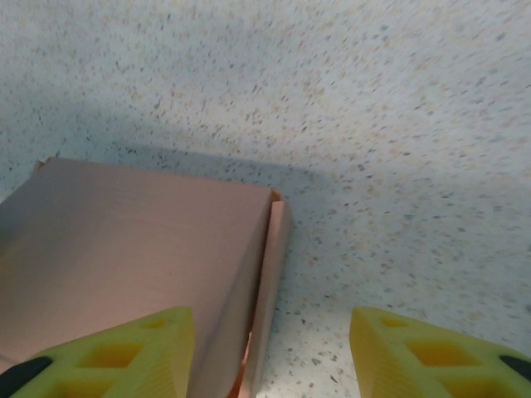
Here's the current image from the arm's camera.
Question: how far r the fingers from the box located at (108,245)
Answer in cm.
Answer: Around 9.0 centimeters

